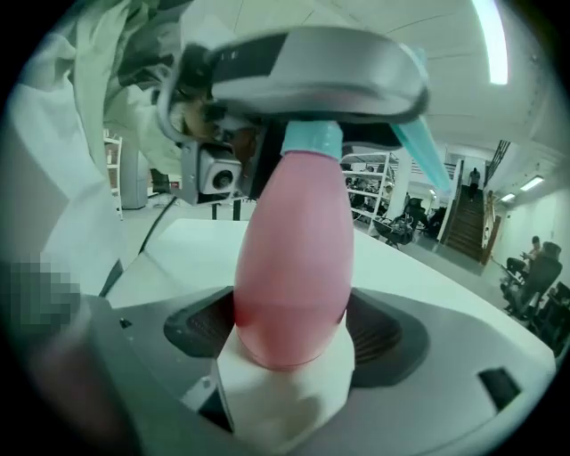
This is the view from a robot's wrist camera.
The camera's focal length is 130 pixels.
Guess how far the pink spray bottle at column 294, row 259 is from the lens. Answer in centimetres. Number only.
5.4
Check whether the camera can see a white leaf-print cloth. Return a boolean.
false
How far does the camera sit from the spot at column 289, row 136? Answer in centimetres. Number only.
6.1
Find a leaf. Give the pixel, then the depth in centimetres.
not in this picture
